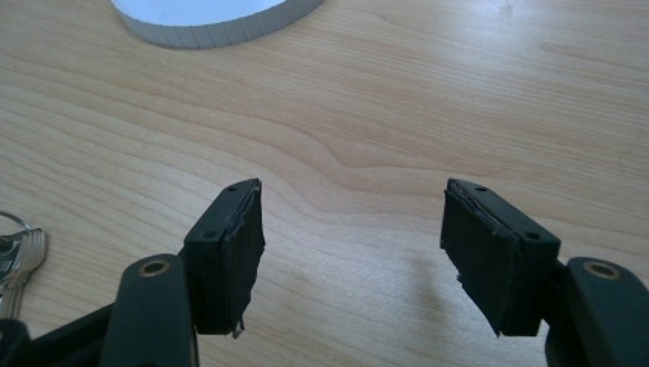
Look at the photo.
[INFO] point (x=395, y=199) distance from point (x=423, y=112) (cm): 5.0
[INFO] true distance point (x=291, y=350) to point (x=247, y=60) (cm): 15.7
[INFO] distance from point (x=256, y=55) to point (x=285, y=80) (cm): 2.9
